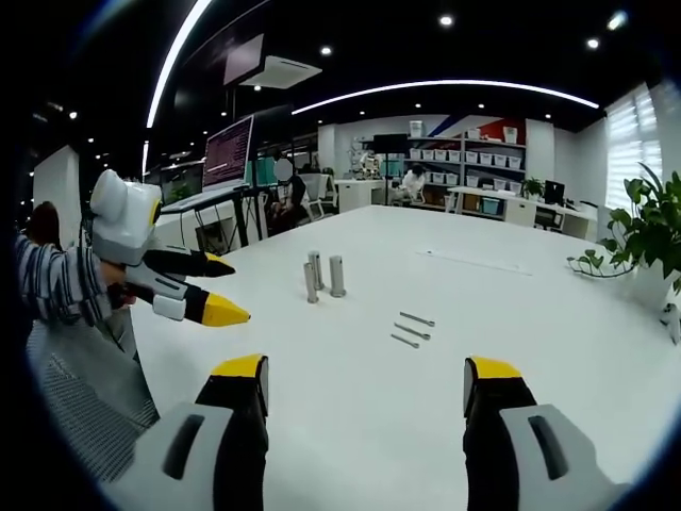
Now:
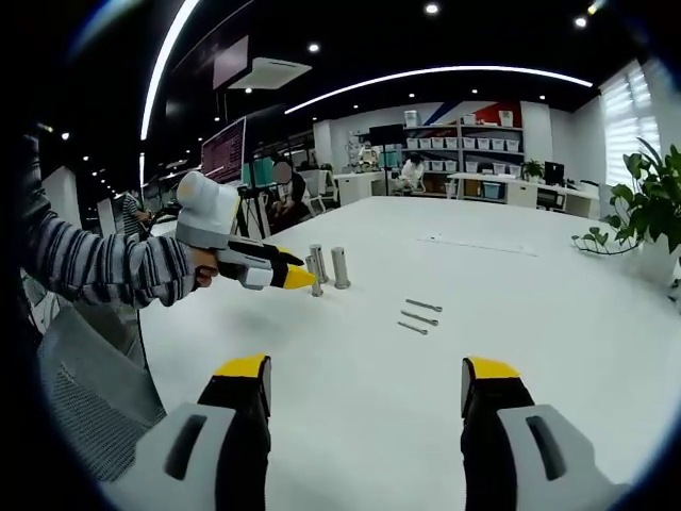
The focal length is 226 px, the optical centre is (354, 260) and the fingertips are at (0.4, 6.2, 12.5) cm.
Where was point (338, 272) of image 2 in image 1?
[335, 280]
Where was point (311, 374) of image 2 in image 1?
[305, 378]
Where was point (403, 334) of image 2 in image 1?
[396, 346]
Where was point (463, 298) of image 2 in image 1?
[456, 314]
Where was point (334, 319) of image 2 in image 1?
[329, 327]
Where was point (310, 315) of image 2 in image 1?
[305, 321]
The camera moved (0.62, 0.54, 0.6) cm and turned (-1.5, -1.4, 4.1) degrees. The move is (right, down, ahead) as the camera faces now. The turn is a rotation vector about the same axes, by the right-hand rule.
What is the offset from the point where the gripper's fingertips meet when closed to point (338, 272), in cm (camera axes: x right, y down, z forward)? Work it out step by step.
In image 1: (335, 280)
Lens distortion: small
With the camera's turn undone = (335, 280) rotated by (1.5, 1.4, -4.1) degrees = (342, 275)
Shift in x = 342 - 338 = 4 px, too small to triangulate
Depth by eye ≈ 34.6 cm
Right of the camera ≈ -2.3 cm
Down from the camera ≈ 1.7 cm
Offset = (right, down, depth) - fingertips = (-2.3, 1.7, 34.6) - (0.4, 6.2, 12.5) = (-2.7, -4.5, 22.1) cm
Is that point where the fingertips would close? no
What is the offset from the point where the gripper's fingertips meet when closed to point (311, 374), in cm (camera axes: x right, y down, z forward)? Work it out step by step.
In image 1: (305, 378)
Lens distortion: too large to triangulate
Depth by eye ≈ 20.3 cm
Right of the camera ≈ -4.3 cm
Down from the camera ≈ 11.4 cm
Offset = (right, down, depth) - fingertips = (-4.3, 11.4, 20.3) - (0.4, 6.2, 12.5) = (-4.7, 5.2, 7.8) cm
Is that point where the fingertips would close? no
